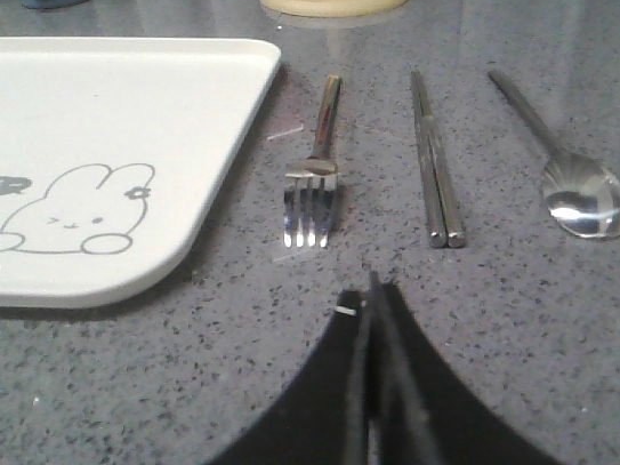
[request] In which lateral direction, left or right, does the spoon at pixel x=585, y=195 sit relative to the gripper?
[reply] Right, I think.
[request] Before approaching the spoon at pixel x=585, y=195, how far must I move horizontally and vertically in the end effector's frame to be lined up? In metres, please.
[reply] In the end effector's frame, pointing the fingers straight at the spoon at pixel x=585, y=195 calls for a shift of 0.096 metres to the right and 0.026 metres down.
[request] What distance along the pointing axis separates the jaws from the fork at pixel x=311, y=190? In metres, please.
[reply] Roughly 0.121 metres.
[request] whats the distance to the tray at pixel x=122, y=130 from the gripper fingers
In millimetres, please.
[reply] The fingertips are 253 millimetres from the tray at pixel x=122, y=130.
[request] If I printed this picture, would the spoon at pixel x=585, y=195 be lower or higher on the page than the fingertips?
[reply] In the picture, the spoon at pixel x=585, y=195 appears higher than the fingertips.
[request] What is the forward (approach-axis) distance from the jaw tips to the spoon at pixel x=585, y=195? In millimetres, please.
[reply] Approximately 138 millimetres.
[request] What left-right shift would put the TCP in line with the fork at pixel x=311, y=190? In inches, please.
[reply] Just about 1.0 inches to the left.
